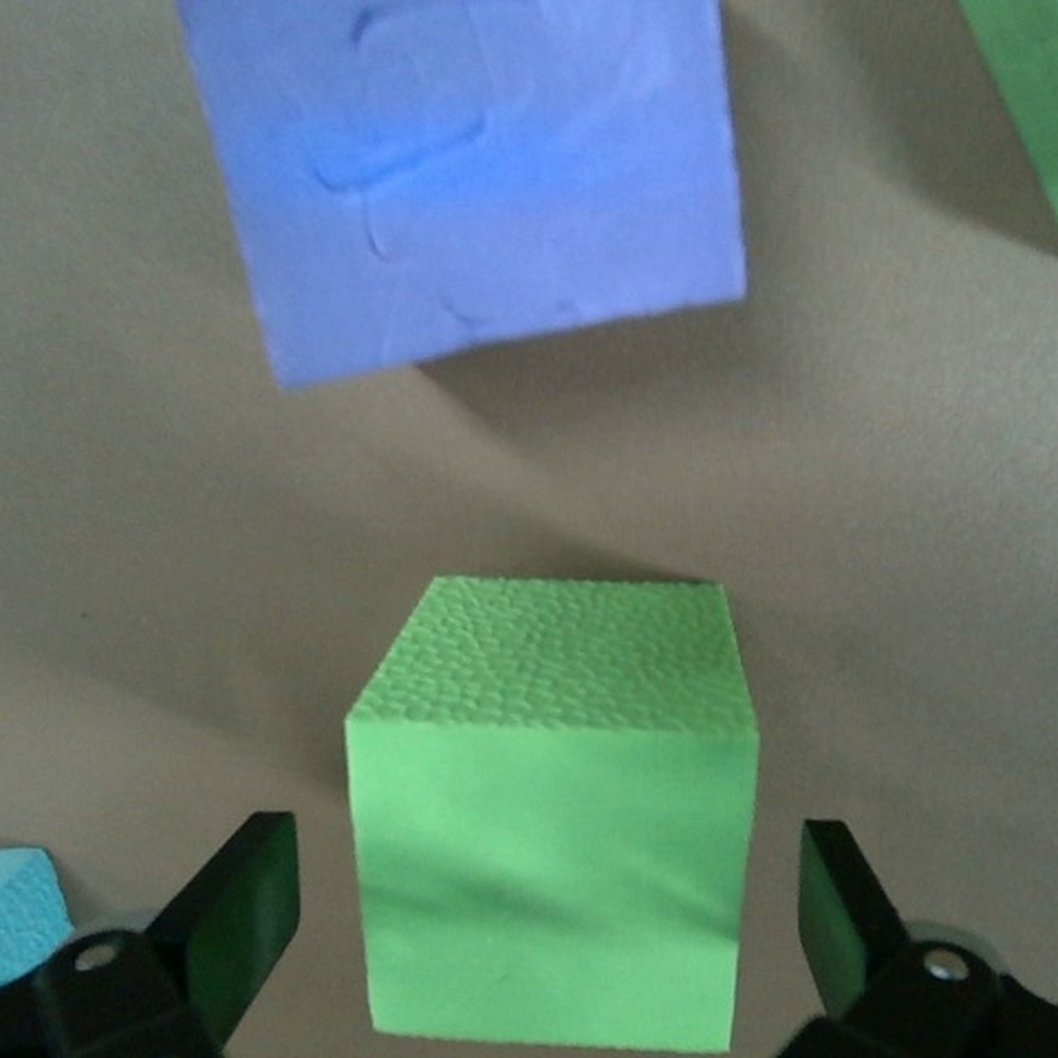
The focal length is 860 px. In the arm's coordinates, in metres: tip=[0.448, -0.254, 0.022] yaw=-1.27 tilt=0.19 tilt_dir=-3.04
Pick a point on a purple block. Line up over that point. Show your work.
Purple block: at (457, 175)
Spot straight below the gripper: (550, 861)
Offset right in the image ≈ -0.003 m
Offset up in the image ≈ 0.118 m
Image right, in the arm's axes = (cos(yaw), sin(yaw)) = (cos(-1.27), sin(-1.27)) = (0.296, -0.955)
Image up, in the arm's axes = (-sin(yaw), cos(yaw)) = (0.955, 0.296)
Move = offset right × image right + offset up × image up = -0.003 × (0.296, -0.955) + 0.118 × (0.955, 0.296) = (0.112, 0.038) m
New position = tip + move = (0.448, -0.254) + (0.112, 0.038) = (0.560, -0.216) m
Distance to move = √(0.112² + 0.038²) = 0.118 m
Lined up before moving (within 0.02 m)? 0.118 ≥ 0.02, so no
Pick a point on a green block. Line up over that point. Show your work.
Green block: at (556, 737)
Spot straight below the gripper: (550, 861)
Offset right in the image ≈ 0.005 m
Offset up in the image ≈ 0.044 m
Image right, in the arm's axes = (cos(yaw), sin(yaw)) = (cos(-1.27), sin(-1.27)) = (0.296, -0.955)
Image up, in the arm's axes = (-sin(yaw), cos(yaw)) = (0.955, 0.296)
Move = offset right × image right + offset up × image up = 0.005 × (0.296, -0.955) + 0.044 × (0.955, 0.296) = (0.043, 0.008) m
New position = tip + move = (0.448, -0.254) + (0.043, 0.008) = (0.491, -0.246) m
Distance to move = √(0.043² + 0.008²) = 0.044 m
Lined up before moving (within 0.02 m)? 0.044 ≥ 0.02, so no
